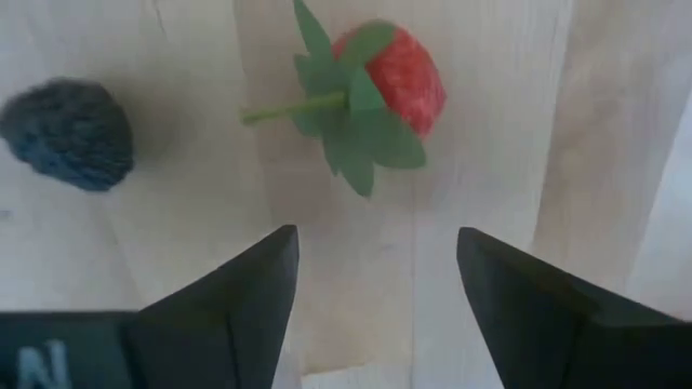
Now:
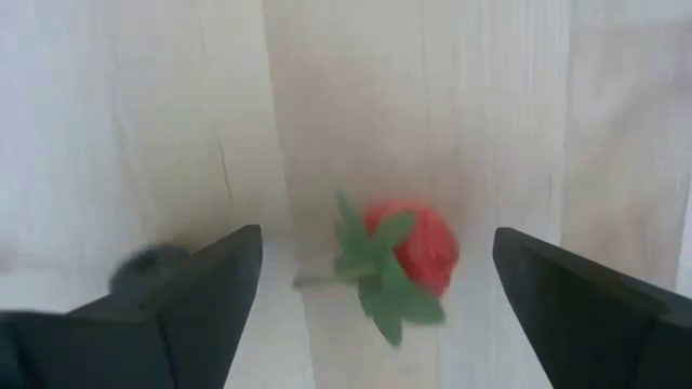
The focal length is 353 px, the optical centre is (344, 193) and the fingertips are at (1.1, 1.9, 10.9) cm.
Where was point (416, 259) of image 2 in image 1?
[393, 82]
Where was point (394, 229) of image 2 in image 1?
[367, 45]
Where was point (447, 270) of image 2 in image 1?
[430, 105]
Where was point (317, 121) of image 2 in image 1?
out of view
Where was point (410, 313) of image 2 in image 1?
[384, 156]
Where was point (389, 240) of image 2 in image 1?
[361, 56]
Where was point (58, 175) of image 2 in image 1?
out of view
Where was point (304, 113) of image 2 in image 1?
out of view
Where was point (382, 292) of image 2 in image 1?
[351, 128]
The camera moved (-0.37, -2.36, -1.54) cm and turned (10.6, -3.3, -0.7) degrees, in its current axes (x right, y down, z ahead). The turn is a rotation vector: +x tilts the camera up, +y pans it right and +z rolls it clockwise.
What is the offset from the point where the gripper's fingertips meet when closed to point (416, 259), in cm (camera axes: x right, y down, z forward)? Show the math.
Match in image 1: (393, 82)
Lens distortion: small
Without the rotation = (393, 82) rotated by (-10.6, 3.3, 0.7) degrees = (413, 151)
Shift in y = 151 - 259 = -108 px
Pixels from centre = 151 - 193 = -42 px
Depth = (focal length * move down - pixels from centre * move ahead) / shift = (353 * (-2.36) - (-42) * (-1.54)) / (-108) = (-833.08 - 64.68) / (-108) = -897.76 / (-108) = 8.3 cm
Right of the camera = (x - centre x) * depth / focal length = (416 - 344) * 8.3 / 353 = 1.7 cm
Down from the camera = (y - centre y) * depth / focal length = (259 - 193) * 8.3 / 353 = 1.6 cm
From the fingertips = (right, down, depth) - fingertips = (1.7, 1.6, 8.3) - (1.1, 1.9, 10.9) = (0.6, -0.3, -2.6) cm
Between the fingers? maybe
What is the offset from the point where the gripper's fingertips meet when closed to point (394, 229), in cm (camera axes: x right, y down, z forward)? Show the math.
Match in image 1: (367, 45)
Lens distortion: small
Without the rotation = (367, 45) rotated by (-10.6, 3.3, 0.7) degrees = (387, 117)
Shift in y = 117 - 229 = -112 px
Pixels from centre = 117 - 193 = -76 px
Depth = (focal length * move down - pixels from centre * move ahead) / shift = (353 * (-2.36) - (-76) * (-1.54)) / (-112) = (-833.08 - 117.04) / (-112) = -950.12 / (-112) = 8.5 cm
Right of the camera = (x - centre x) * depth / focal length = (394 - 344) * 8.5 / 353 = 1.2 cm
Down from the camera = (y - centre y) * depth / focal length = (229 - 193) * 8.5 / 353 = 0.9 cm
From the fingertips = (right, down, depth) - fingertips = (1.2, 0.9, 8.5) - (1.1, 1.9, 10.9) = (0.1, -1.0, -2.4) cm
Between the fingers? maybe
